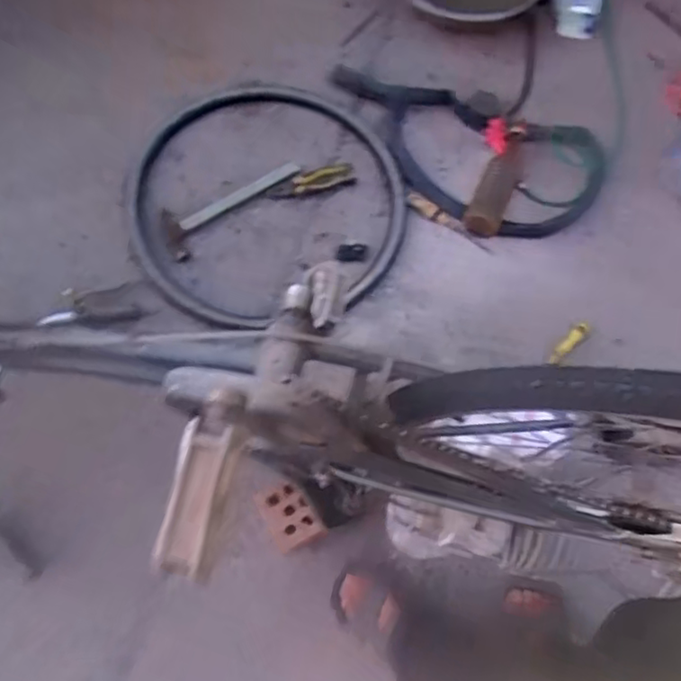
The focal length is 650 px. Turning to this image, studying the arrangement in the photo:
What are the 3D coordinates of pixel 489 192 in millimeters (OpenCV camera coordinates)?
(329, -325, 1433)

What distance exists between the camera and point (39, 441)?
3.830 feet

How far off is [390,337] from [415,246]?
0.220 meters

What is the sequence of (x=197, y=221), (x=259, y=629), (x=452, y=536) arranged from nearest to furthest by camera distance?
(x=452, y=536) < (x=259, y=629) < (x=197, y=221)

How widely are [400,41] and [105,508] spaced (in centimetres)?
124.4

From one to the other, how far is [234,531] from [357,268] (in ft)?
1.927

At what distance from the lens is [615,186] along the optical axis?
1.492m

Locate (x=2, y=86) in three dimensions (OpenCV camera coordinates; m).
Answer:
(-0.837, -0.628, 1.622)

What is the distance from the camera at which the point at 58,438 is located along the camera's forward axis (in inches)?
46.40

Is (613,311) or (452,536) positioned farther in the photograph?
(613,311)

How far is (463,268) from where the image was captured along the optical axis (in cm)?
138.8

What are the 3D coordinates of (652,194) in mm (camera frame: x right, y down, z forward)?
(717, -335, 1490)

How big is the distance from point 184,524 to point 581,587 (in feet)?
3.089

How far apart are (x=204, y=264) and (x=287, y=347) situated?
87.3 cm

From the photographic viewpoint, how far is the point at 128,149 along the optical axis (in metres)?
1.455

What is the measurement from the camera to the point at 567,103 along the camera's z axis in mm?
1527

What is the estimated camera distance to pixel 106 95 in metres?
1.482

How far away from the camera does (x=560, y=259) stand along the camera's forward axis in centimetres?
142.3

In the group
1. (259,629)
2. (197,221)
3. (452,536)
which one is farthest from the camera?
(197,221)

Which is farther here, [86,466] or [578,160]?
[578,160]

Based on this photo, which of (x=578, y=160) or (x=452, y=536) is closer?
(x=452, y=536)

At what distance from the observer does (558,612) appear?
1118 mm

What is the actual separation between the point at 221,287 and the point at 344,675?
31.02 inches
